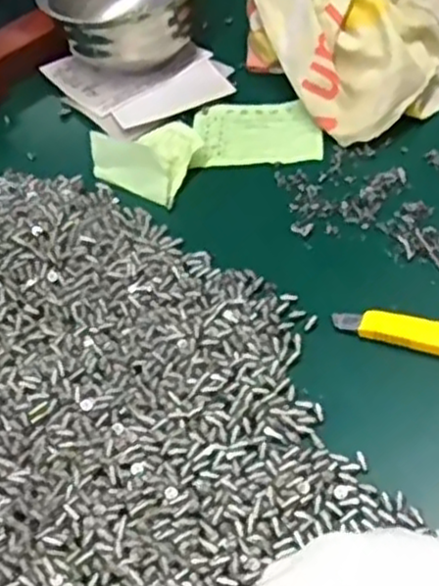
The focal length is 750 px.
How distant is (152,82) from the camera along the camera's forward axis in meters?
0.598

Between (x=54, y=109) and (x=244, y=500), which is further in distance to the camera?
(x=54, y=109)

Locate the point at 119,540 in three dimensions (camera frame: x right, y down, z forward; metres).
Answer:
(-0.047, 0.117, 0.352)

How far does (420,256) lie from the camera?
1.459 ft

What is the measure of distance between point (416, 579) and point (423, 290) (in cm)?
21.9

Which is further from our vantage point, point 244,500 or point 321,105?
point 321,105

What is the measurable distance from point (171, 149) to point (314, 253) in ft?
0.431

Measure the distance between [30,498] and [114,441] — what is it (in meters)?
0.049

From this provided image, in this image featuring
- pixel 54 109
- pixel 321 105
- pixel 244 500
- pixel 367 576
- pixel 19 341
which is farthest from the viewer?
pixel 54 109

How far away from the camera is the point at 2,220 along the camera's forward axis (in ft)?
1.612

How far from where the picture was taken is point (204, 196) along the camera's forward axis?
1.672 ft

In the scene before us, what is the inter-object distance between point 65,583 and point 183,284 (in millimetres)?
182

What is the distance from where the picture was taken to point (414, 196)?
474 millimetres

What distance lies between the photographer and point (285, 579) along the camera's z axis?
242 mm

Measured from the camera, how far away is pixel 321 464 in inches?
14.34

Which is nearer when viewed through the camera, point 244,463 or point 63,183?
point 244,463

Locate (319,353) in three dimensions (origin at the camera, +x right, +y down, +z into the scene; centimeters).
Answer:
(5.6, 3.4, 41.4)

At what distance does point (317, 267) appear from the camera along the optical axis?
1.480 feet

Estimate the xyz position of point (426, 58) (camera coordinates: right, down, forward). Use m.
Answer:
(0.142, -0.160, 0.517)

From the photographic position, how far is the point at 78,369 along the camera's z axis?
418 millimetres

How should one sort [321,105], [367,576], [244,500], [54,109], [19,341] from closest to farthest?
[367,576] < [244,500] < [19,341] < [321,105] < [54,109]

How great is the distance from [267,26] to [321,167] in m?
0.123

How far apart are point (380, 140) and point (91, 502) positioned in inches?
12.05
